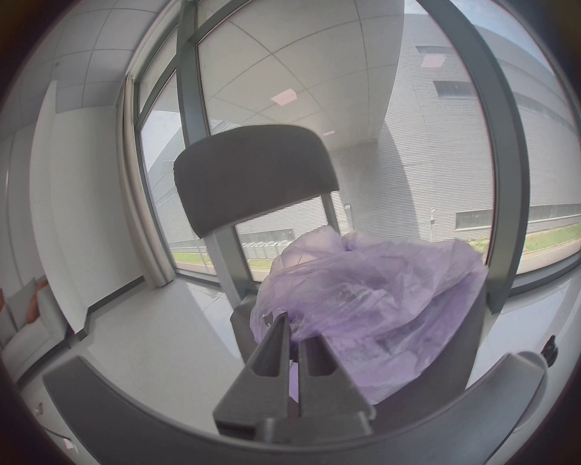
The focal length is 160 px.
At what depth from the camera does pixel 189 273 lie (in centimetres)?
158.9

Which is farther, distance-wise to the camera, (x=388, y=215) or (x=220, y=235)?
(x=220, y=235)

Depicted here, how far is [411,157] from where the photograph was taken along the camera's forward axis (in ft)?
1.654

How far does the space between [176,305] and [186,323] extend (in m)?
0.357

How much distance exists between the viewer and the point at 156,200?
157.1cm

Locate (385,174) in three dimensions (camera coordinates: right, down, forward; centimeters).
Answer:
(39.1, -24.1, 55.7)

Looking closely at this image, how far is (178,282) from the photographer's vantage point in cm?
153.4

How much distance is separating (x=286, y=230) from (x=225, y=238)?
0.421m

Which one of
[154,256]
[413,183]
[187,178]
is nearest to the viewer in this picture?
[187,178]

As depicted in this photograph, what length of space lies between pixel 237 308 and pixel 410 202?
0.703 meters

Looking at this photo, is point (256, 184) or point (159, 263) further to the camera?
point (159, 263)

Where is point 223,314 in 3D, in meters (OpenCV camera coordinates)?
(-0.441, 0.538, 0.925)

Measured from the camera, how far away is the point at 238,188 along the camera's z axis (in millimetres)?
296

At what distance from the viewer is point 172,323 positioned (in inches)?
34.15

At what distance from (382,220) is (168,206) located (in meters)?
1.932

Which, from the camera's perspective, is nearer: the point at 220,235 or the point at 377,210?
the point at 377,210

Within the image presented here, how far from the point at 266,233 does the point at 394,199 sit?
67.5 cm

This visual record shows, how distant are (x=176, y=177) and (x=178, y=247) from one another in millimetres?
1775

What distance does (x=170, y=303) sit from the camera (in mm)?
1145

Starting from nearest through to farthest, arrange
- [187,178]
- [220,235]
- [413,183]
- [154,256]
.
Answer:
[187,178] < [413,183] < [220,235] < [154,256]

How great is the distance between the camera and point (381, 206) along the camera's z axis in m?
0.596

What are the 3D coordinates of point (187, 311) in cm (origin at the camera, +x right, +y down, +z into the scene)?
(-78.5, 60.5, 99.3)

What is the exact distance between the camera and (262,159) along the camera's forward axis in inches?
12.53
